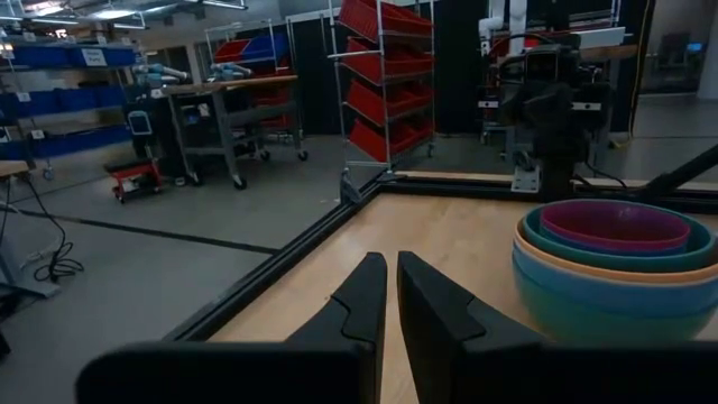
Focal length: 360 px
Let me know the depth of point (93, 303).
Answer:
190.5 centimeters.
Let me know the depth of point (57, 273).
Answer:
221.9 centimeters.
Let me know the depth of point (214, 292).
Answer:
191.5 centimeters.
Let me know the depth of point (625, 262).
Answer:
29.1 centimeters.
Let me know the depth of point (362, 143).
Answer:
329.5 centimeters.
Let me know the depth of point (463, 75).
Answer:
396.2 centimeters.
